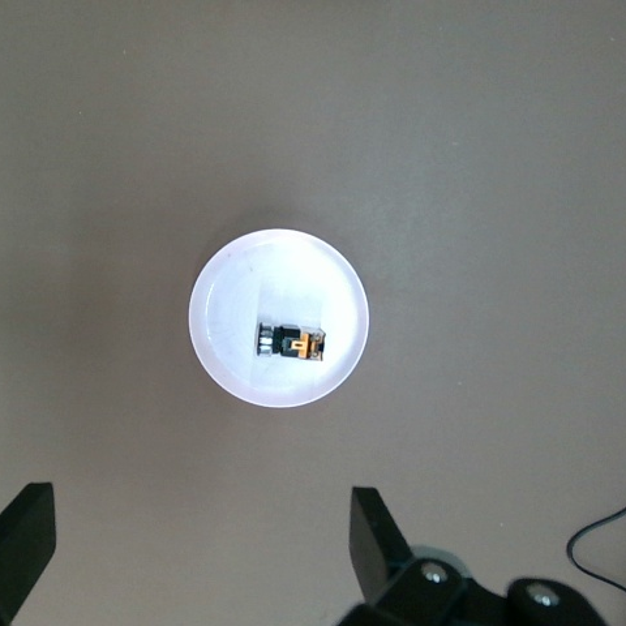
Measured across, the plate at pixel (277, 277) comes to 7.2 inches.
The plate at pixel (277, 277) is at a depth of 20.8 inches.
